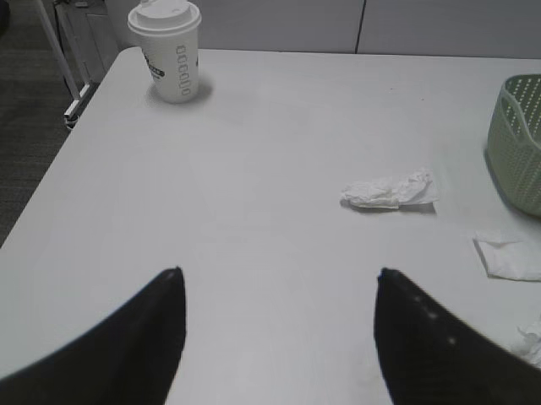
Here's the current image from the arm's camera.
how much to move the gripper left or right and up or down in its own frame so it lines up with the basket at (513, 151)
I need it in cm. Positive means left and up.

-24.4, -4.1

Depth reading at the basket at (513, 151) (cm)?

43.2

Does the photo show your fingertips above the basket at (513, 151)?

no

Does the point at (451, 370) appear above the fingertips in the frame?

no

